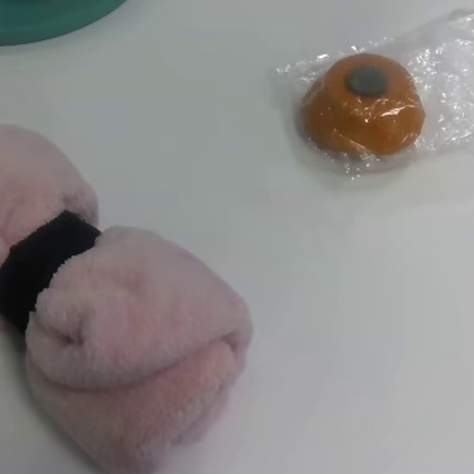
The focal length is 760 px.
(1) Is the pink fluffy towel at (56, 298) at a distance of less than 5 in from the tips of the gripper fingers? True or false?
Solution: False.
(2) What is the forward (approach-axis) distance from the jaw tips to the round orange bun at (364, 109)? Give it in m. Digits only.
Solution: 0.306
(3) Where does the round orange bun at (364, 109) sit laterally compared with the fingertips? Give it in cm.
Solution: right: 7.9
